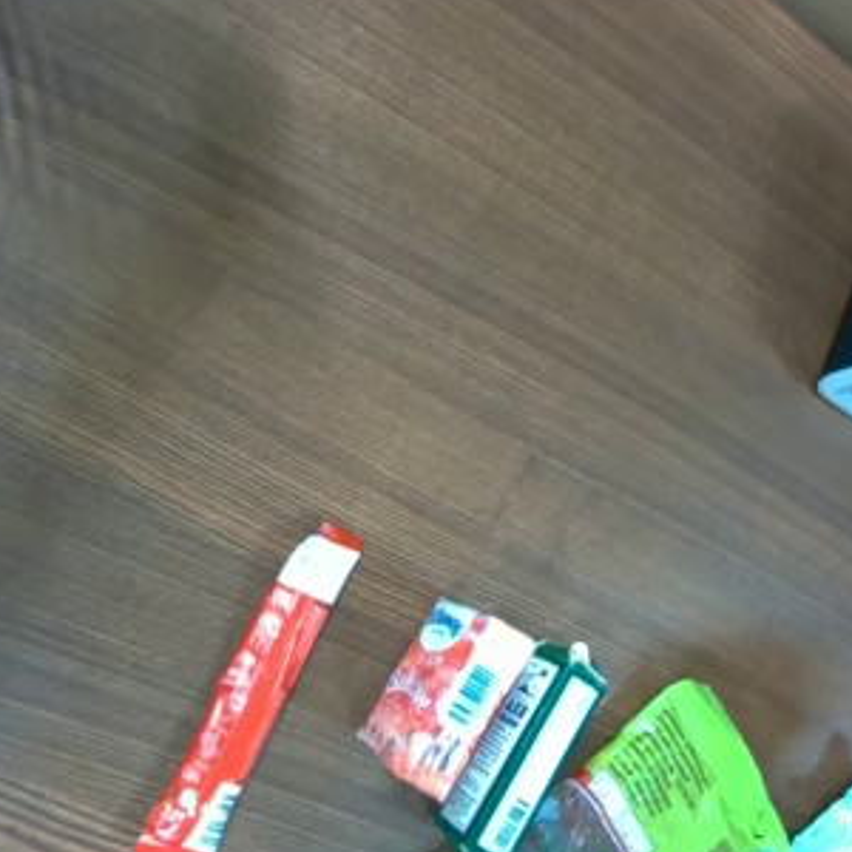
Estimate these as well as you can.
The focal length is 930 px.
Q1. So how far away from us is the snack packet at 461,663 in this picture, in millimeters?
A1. About 371 mm.

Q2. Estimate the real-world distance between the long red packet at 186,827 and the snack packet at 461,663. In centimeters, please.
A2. About 13.1 cm.

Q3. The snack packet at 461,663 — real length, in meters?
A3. About 0.072 m.

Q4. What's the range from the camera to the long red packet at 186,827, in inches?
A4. About 14.7 in.

